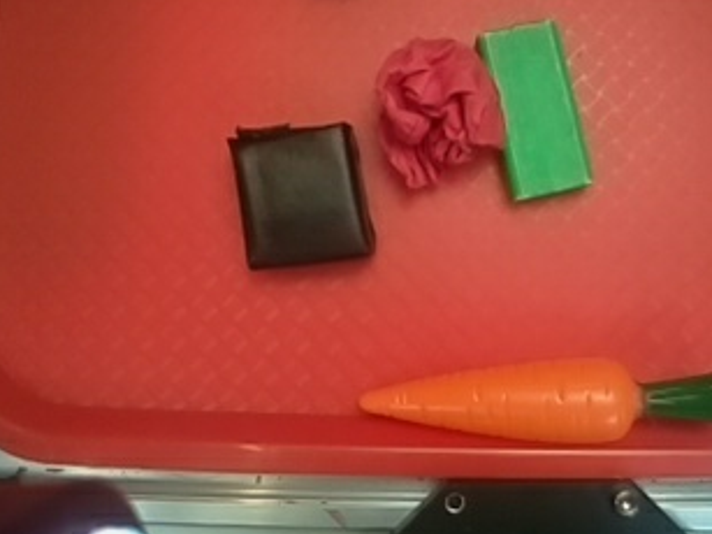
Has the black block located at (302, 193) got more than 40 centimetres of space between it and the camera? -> Nope
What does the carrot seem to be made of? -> Probably plastic
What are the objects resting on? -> A red textured tray
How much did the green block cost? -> I can't tell its price from a photo.
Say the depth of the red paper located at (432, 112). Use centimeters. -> Roughly 24.4 centimetres.
